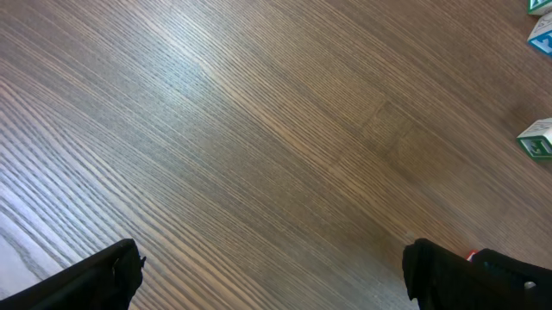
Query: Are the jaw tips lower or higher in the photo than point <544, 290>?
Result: higher
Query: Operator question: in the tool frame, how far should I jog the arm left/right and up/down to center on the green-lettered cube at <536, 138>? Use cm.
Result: right by 25.3 centimetres, down by 3.2 centimetres
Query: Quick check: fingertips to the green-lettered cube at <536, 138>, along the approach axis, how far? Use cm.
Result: 18.1 centimetres
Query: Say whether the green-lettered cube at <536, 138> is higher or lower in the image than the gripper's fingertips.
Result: higher
